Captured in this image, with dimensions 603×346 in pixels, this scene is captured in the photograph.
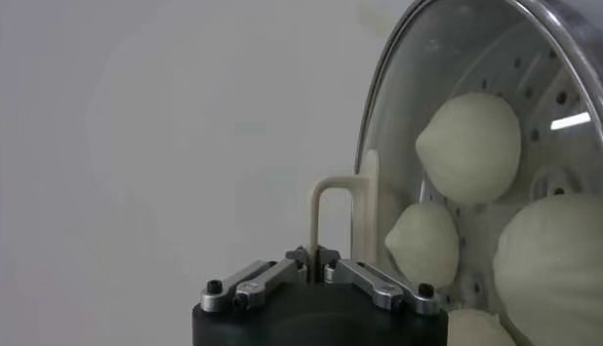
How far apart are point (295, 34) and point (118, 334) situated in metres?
0.521

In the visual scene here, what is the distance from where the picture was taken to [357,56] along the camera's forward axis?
530 millimetres

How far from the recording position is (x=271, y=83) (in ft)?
1.675

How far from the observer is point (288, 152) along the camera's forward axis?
496mm

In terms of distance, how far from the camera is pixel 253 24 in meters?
0.523

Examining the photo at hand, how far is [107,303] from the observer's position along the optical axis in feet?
1.460

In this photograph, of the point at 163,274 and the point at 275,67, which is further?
the point at 275,67

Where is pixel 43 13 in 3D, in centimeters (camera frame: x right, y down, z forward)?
(-40.6, -25.1, 49.8)

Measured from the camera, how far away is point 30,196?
45.9 centimetres

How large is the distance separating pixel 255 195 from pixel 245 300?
33.5 cm

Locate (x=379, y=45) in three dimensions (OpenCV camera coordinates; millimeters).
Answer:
(129, -213, 535)

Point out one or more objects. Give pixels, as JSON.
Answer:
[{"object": "cover", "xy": [424, 110]}]

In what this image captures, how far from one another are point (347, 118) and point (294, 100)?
0.294ft

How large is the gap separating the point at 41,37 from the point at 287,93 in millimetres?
392

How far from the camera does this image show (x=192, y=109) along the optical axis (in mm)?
494

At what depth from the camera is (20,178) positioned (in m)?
0.461
